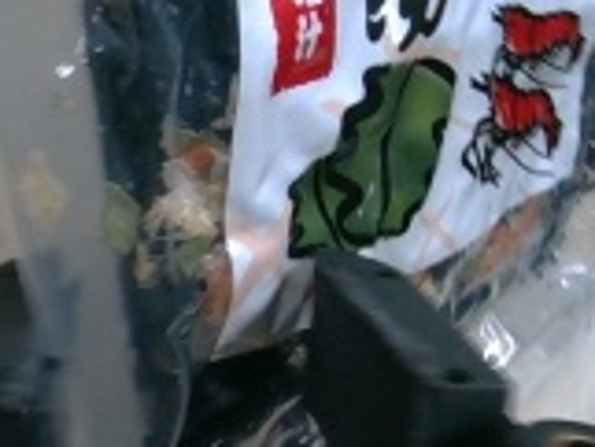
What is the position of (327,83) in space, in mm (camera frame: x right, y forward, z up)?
(3, 102, 17)

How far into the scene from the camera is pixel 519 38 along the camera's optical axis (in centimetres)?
14.5

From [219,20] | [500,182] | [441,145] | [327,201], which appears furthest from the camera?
[500,182]

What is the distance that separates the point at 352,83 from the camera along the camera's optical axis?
0.107 metres

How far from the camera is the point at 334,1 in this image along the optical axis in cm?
10.0

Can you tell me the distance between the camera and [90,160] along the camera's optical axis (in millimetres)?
82

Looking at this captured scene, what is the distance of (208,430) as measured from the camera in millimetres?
100

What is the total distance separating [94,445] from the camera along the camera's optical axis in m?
0.089

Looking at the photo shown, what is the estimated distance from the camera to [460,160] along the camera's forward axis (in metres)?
0.139

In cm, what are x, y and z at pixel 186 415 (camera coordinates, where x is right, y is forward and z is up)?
(-1.4, 9.7, -2.3)

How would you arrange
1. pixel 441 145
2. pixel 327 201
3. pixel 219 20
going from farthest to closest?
1. pixel 441 145
2. pixel 327 201
3. pixel 219 20

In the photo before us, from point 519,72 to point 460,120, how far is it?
0.020m

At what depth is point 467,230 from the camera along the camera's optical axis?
150 millimetres

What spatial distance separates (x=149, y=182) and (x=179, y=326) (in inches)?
0.71

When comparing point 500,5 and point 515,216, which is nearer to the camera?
point 500,5

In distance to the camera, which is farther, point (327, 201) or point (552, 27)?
point (552, 27)

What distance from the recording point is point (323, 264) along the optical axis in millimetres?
102

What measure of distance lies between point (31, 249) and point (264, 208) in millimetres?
30

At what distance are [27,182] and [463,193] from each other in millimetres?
84

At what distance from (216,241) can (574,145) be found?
104 millimetres

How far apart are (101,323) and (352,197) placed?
1.71 inches

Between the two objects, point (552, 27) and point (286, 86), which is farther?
point (552, 27)

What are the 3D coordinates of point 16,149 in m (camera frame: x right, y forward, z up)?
(-0.028, 0.078, 0.008)
